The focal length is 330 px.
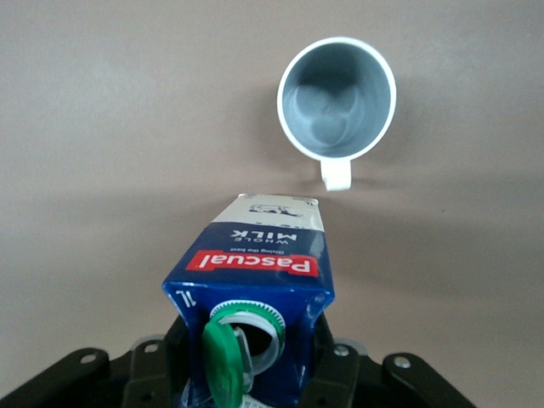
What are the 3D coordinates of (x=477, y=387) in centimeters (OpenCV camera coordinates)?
(22.9, 20.3, 37.0)

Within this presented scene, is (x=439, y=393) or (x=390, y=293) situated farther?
(x=390, y=293)

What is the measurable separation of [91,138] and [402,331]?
0.396 m

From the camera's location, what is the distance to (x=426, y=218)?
0.332 metres

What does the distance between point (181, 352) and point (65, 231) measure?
0.322 m

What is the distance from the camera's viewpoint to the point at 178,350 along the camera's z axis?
12.1cm

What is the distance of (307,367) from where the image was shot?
12.8cm

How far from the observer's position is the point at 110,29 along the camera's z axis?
12.55 inches

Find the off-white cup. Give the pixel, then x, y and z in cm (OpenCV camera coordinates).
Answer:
(336, 99), at (5.8, -10.3, 31.1)

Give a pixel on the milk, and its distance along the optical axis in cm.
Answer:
[255,263], 14.1 cm

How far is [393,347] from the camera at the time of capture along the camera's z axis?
36.8 cm

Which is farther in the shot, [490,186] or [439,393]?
[490,186]

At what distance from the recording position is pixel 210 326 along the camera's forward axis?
0.392 feet

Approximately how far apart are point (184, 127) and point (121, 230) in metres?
0.137

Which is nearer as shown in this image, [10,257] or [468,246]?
[468,246]

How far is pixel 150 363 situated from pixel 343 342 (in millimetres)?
67

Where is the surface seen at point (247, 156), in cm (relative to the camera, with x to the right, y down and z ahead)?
(-2.7, -5.2, 33.5)

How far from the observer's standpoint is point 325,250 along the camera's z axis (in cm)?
16.6

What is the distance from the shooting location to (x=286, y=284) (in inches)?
4.90
